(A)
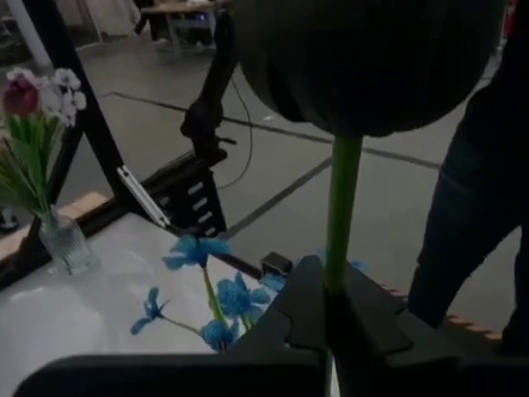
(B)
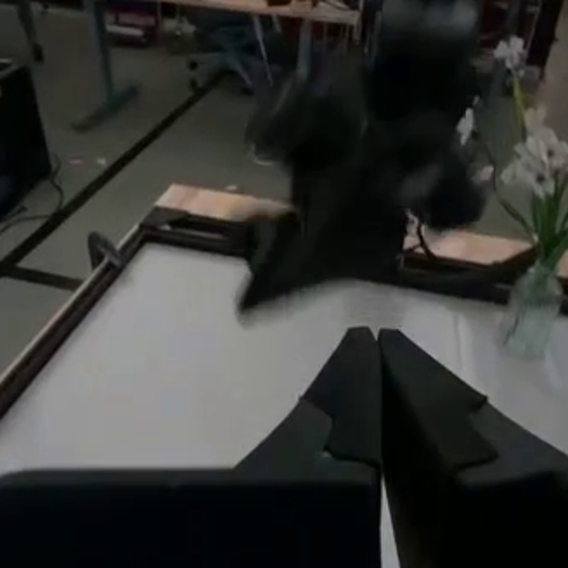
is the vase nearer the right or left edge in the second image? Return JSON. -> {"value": "right"}
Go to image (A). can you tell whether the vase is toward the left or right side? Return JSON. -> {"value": "left"}
